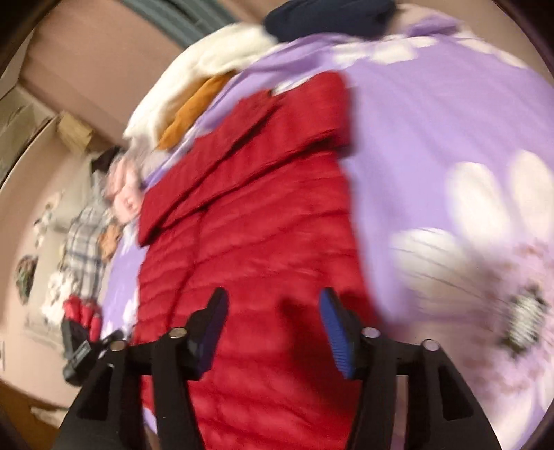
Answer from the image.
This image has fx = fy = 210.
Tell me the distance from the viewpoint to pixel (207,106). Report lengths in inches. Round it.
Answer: 19 inches
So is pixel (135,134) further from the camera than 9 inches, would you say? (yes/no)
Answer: Yes
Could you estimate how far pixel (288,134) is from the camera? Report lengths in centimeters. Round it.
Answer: 21 centimeters
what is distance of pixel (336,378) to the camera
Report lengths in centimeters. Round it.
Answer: 11 centimeters
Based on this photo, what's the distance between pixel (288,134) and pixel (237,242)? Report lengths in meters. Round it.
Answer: 0.13 meters
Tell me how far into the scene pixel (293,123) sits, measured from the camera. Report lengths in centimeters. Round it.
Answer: 22 centimeters
